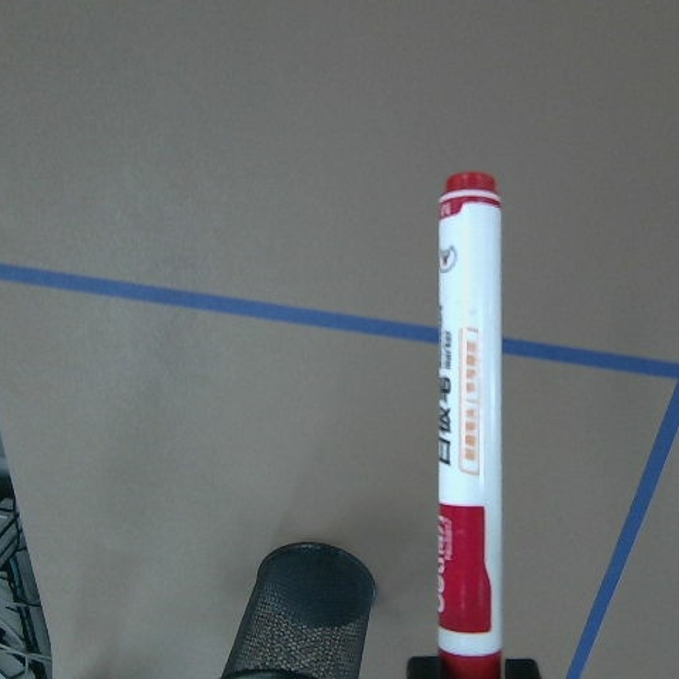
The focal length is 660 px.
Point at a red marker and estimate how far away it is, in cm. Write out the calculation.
Pixel: (470, 545)
Edge pixels: (439, 425), (500, 425)
Apparent size = 500 − 439 = 61 px
Physical size ≈ 1.3 cm
Depth = focal length × physical size / apparent size = 660 × 1.3 / 61 = 14.1 cm
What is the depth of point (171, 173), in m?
0.324
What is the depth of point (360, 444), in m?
0.397
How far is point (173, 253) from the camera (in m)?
0.345
